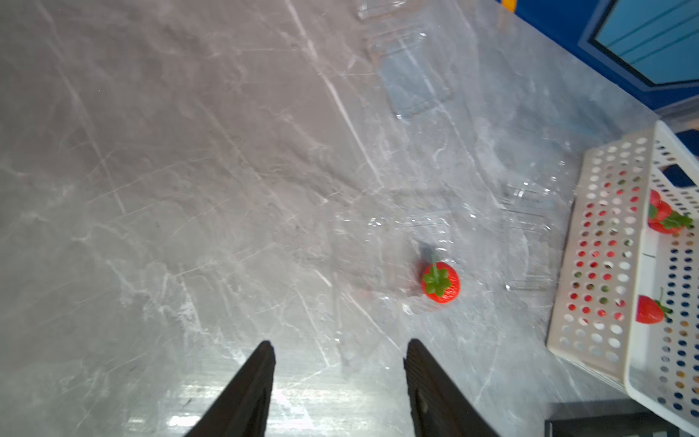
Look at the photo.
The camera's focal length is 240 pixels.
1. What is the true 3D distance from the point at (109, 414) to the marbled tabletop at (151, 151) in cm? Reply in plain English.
19.3 centimetres
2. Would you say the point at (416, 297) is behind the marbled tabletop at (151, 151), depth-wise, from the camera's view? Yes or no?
yes
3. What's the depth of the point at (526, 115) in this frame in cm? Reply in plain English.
Its depth is about 37.0 centimetres.
